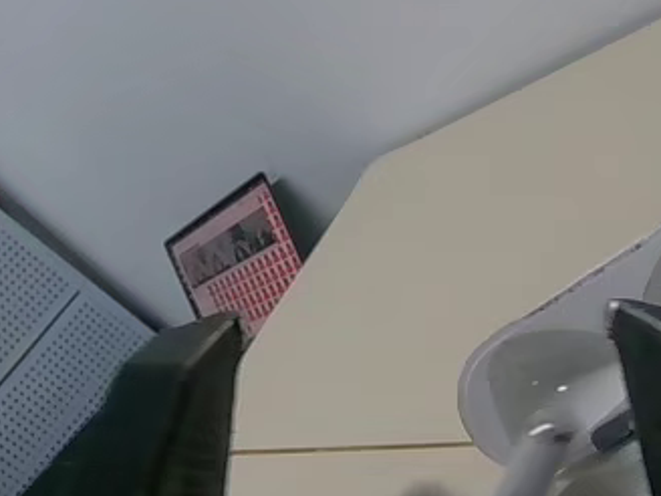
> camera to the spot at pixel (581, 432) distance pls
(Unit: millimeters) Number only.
111
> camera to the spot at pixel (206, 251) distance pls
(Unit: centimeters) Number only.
112.3
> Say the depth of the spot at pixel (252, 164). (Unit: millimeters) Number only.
979
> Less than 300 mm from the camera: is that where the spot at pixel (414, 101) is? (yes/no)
No.
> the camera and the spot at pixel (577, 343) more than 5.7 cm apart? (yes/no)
Yes.
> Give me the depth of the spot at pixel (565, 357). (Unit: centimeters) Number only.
11.5
